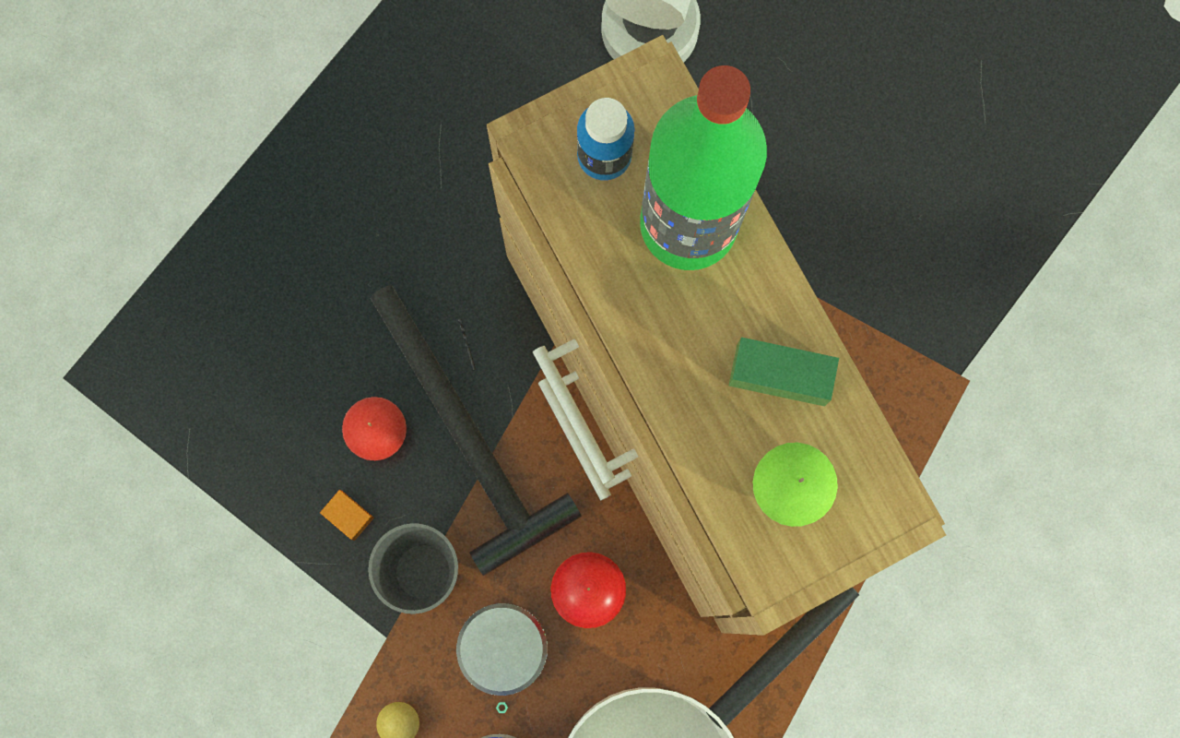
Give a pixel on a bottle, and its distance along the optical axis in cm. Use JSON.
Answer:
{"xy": [605, 139], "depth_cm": 112.7}

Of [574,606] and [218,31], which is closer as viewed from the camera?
[574,606]

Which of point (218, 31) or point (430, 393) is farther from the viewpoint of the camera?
point (218, 31)

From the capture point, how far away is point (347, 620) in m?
2.400

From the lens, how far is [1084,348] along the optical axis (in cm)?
247.6

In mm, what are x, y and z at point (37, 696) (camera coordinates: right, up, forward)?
(-844, -499, 2379)

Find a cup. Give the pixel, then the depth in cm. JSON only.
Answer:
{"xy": [413, 568], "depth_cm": 149.9}

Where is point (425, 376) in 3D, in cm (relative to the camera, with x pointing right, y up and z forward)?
(-15.9, -0.8, 150.8)

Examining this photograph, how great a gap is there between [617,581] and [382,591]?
0.217 meters

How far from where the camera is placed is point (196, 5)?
2.560m

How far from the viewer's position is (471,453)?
4.910 ft

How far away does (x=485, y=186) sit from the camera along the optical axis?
1.566m

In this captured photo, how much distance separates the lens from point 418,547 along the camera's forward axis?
59.13 inches

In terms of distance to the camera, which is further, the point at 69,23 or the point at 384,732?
the point at 69,23

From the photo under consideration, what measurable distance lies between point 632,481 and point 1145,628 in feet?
4.258

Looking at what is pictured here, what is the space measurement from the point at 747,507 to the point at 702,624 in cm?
35.8

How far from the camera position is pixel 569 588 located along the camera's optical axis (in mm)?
1439

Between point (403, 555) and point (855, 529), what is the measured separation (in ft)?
1.673

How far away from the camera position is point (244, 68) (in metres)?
2.543
